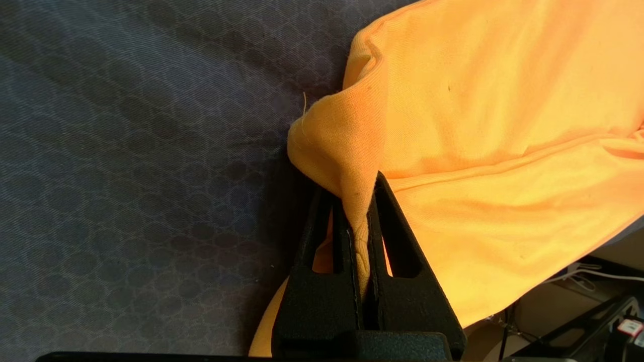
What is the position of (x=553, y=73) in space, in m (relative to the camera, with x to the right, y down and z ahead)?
(0.132, -0.063, 0.183)

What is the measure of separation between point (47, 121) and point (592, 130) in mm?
291

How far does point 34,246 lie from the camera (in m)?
0.08

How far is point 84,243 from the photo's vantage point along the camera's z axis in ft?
0.29

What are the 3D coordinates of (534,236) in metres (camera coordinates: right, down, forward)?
(0.137, 0.034, 0.208)

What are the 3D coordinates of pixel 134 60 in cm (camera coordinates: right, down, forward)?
(-5.0, -3.3, 8.7)

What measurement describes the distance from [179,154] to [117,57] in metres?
0.03

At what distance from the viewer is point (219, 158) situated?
10.3 centimetres

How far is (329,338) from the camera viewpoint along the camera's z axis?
0.234 feet

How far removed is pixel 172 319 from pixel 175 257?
22 millimetres

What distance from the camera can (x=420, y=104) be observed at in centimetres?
14.7

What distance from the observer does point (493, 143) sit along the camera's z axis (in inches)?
6.70

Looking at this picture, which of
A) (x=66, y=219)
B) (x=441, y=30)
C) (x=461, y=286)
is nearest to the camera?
(x=66, y=219)

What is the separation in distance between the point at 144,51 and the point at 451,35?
12.5cm

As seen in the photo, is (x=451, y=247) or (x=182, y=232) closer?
(x=182, y=232)

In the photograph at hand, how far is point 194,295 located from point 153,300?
0.01 meters

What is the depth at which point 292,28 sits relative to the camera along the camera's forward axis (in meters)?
0.11

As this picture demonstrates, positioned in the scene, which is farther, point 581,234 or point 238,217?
point 581,234

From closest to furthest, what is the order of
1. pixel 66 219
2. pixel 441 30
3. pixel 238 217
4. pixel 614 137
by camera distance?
1. pixel 66 219
2. pixel 238 217
3. pixel 441 30
4. pixel 614 137

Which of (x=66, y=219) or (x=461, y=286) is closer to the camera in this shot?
(x=66, y=219)

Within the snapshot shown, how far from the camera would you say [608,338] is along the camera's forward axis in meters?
0.46

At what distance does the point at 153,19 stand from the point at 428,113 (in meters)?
0.11

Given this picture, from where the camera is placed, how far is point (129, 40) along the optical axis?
3.40 inches
